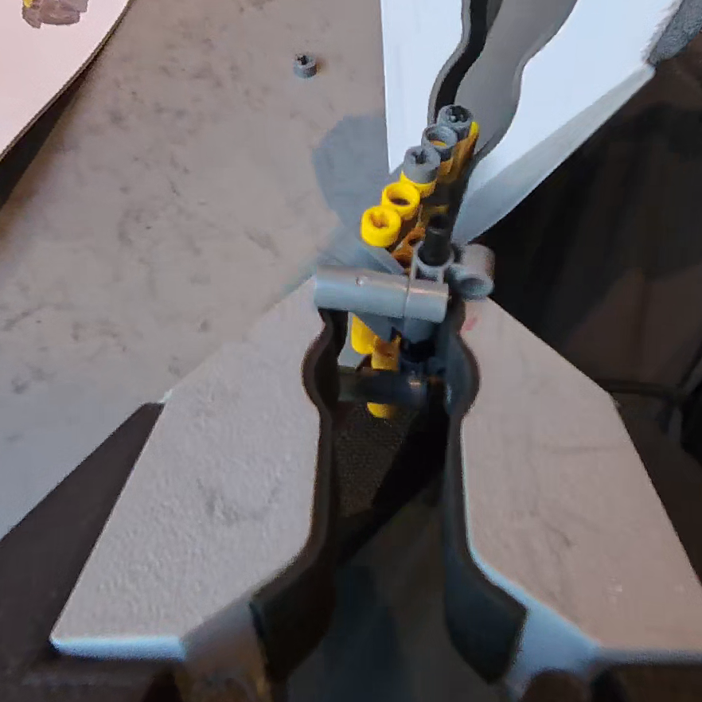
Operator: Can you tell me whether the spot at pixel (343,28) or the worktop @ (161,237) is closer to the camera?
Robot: worktop @ (161,237)
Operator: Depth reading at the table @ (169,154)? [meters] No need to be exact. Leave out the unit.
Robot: 0.20
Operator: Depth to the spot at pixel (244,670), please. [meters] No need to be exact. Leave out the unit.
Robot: 0.07
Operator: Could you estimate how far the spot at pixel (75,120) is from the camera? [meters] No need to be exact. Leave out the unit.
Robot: 0.20
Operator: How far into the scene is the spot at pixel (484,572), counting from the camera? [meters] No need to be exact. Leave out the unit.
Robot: 0.07
